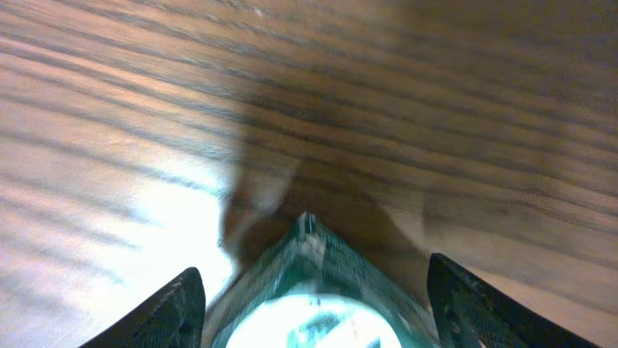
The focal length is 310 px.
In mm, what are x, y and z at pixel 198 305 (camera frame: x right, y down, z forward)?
(-29, 36, 84)

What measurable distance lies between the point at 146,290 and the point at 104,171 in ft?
0.15

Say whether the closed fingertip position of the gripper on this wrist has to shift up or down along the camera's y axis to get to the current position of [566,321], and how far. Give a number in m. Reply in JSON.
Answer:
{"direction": "down", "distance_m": 0.022}

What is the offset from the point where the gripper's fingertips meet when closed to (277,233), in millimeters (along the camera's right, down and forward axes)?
(-10, -14, 15)

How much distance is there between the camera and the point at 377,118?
10.2cm

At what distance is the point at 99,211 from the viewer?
10.8cm

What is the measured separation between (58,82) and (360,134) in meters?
0.10

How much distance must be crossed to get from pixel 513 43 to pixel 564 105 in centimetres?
2.7

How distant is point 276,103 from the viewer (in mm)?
101

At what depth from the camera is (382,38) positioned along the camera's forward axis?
9.7cm

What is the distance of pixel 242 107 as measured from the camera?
0.10m

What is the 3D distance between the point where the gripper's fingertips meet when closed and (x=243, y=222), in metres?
0.03

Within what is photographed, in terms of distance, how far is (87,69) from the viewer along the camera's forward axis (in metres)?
0.10

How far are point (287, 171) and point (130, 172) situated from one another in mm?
53

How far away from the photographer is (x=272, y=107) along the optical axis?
10.1cm

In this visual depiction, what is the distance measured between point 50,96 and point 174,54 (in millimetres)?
43

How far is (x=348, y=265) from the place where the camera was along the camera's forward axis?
9.9 cm

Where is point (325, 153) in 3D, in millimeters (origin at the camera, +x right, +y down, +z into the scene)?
(7, -6, 104)

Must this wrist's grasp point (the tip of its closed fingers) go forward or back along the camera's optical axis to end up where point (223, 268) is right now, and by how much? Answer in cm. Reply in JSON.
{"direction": "forward", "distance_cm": 1.8}

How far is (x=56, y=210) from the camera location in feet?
0.35

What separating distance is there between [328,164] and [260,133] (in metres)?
0.03

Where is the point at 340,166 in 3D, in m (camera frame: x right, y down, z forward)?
(0.011, -0.002, 0.105)
